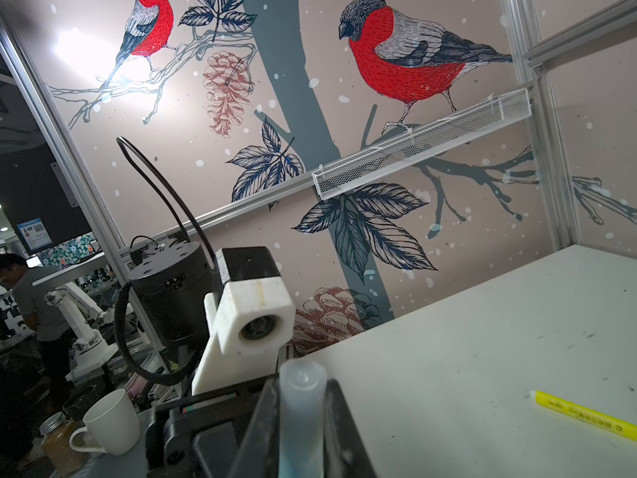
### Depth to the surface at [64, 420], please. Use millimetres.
590 mm, roughly.

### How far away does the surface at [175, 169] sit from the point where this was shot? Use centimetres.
64.3 cm.

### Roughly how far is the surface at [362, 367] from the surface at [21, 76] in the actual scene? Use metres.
Roughly 0.893 m.

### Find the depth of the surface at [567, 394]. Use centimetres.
Around 40.4 cm.

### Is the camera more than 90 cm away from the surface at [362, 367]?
no

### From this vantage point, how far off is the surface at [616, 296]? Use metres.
Roughly 0.520 m.

